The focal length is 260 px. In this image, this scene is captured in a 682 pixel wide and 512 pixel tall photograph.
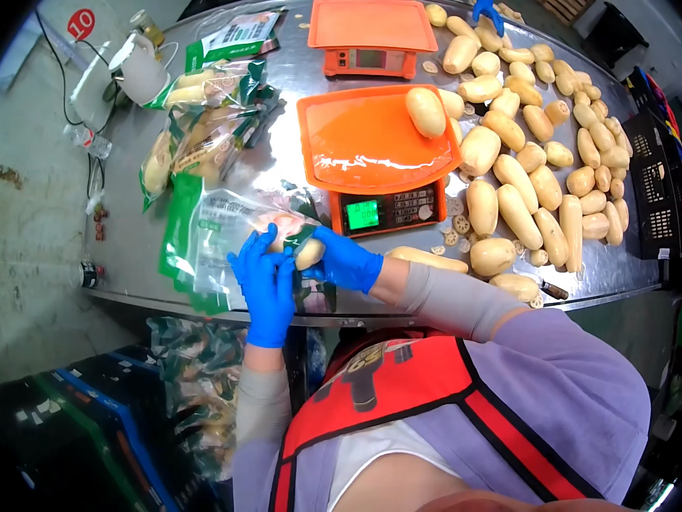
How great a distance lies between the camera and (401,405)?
211 mm

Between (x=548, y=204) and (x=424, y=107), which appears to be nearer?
(x=424, y=107)

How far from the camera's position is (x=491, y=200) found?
0.465m

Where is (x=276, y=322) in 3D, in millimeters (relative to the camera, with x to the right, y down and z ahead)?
(-86, 88, 337)

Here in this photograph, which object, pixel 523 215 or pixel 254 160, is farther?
pixel 254 160

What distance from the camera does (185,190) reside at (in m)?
0.409

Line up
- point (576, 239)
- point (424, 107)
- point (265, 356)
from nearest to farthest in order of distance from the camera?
point (265, 356) → point (424, 107) → point (576, 239)

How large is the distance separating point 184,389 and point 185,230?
16.67 inches

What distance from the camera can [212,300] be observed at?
1.637 ft

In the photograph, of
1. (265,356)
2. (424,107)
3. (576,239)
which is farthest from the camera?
(576,239)

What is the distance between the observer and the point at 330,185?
1.426 feet

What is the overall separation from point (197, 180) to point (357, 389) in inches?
16.59

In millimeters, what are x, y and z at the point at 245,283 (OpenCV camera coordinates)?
(-132, 38, 348)

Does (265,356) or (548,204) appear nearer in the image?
(265,356)

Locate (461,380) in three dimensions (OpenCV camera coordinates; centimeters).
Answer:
(10.9, 11.5, 20.3)

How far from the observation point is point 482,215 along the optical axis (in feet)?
1.548

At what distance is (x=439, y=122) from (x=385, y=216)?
0.672ft

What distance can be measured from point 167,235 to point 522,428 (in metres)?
0.567

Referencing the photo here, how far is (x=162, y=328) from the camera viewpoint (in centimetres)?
52.1

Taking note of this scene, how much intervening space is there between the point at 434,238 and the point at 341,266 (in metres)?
0.246

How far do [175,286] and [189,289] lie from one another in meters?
0.048

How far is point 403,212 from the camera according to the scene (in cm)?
49.7

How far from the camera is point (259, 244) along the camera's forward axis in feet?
1.141
